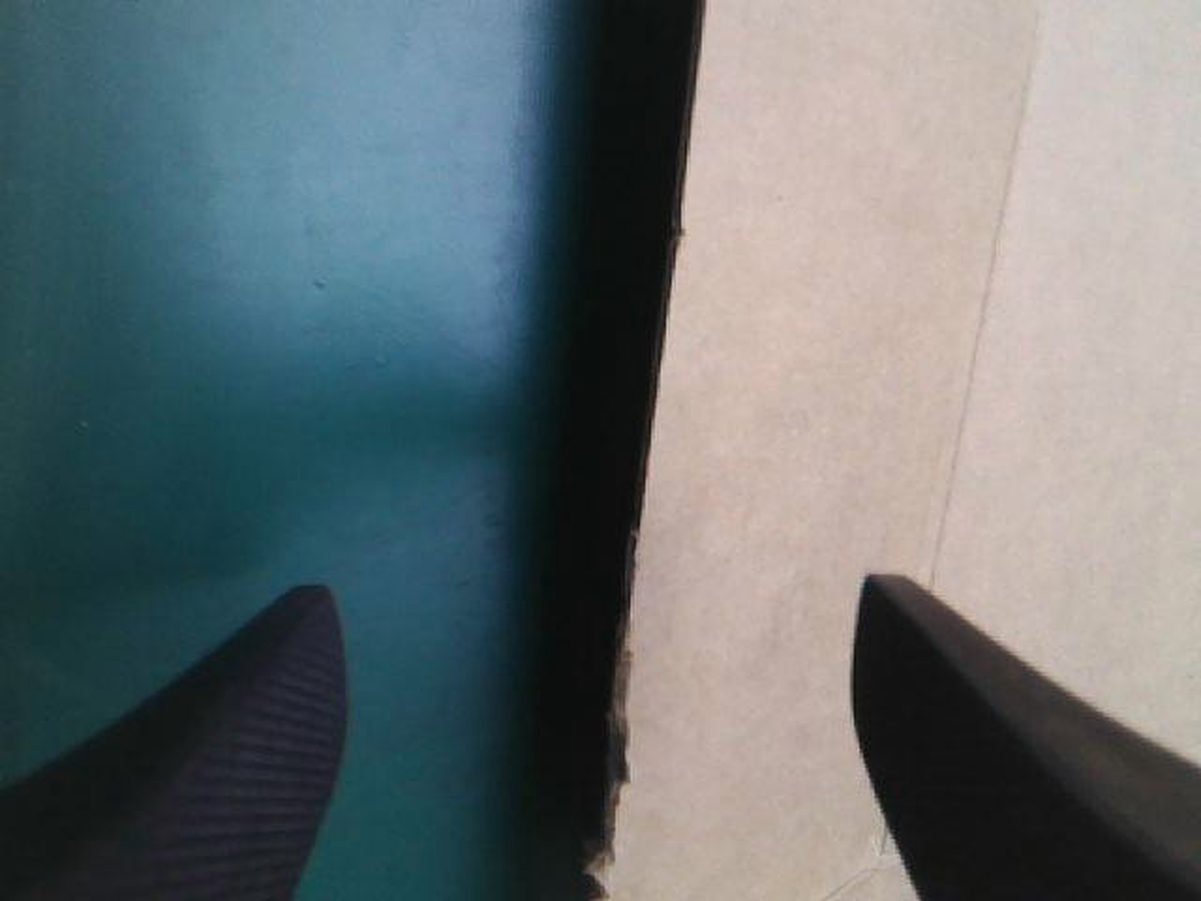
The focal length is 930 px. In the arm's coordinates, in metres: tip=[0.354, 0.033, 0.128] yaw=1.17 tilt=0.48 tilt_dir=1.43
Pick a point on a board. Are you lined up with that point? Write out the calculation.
Board: at (845, 376)
Spot straight below the gripper: (480, 531)
Gap right in the picture ≈ 0.071 m
Gap up in the picture ≈ 0.020 m
Picture right, in the arm's axes = (cos(yaw), sin(yaw)) = (cos(1.17), sin(1.17)) = (0.390, 0.921)
Picture up, in the arm's axes = (-sin(yaw), cos(yaw)) = (-0.921, 0.390)
Move = gap right · picture right + gap up · picture up = 0.071 · (0.390, 0.921) + 0.020 · (-0.921, 0.390) = (0.009, 0.073) m
Target = tip + move = (0.354, 0.033) + (0.009, 0.073) = (0.363, 0.106) m
Distance to move = √(0.009² + 0.073²) = 0.074 m
Lined up (within 0.02 m)? 0.074 ≥ 0.02, so no
